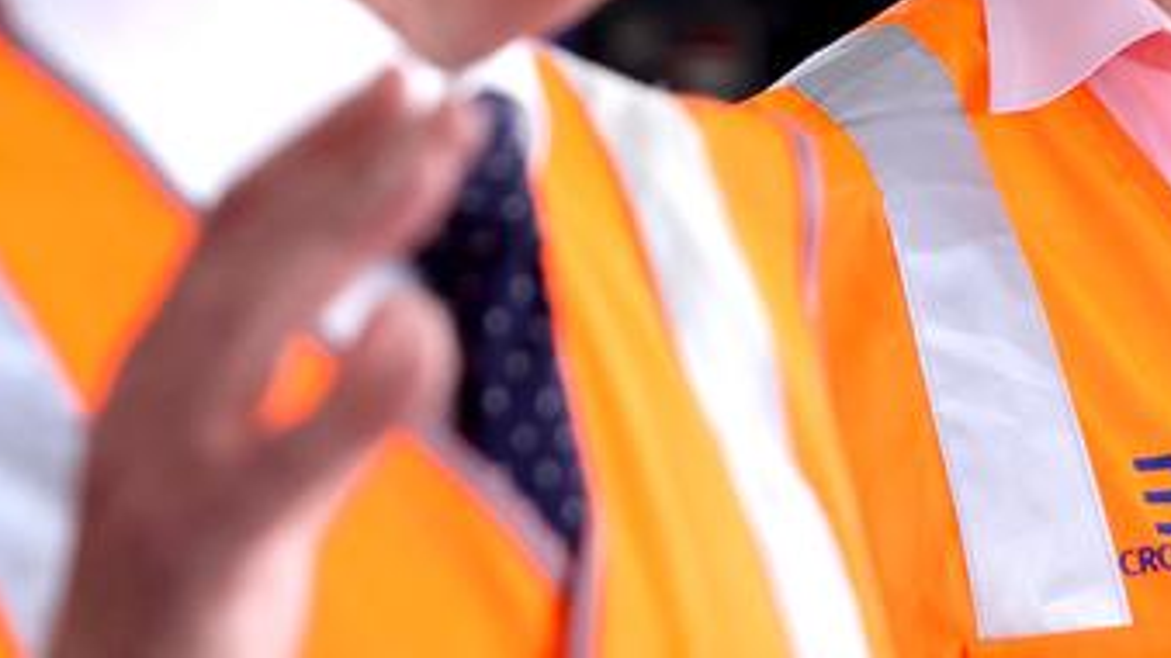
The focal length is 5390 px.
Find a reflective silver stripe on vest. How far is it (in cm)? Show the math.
Position in the image: (975, 344)
Endpoints: (878, 25), (1072, 628)
Apparent size = sqrt((1072 - 878)**2 + (628 - 25)**2) = 633 px
Actual size ~ 21.1 cm
Distance = focal length * actual size / apparent size = 5390 * 21.1 / 633 = 179.7 cm
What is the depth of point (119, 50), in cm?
141.1
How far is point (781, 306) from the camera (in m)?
1.559
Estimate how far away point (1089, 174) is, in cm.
186.8
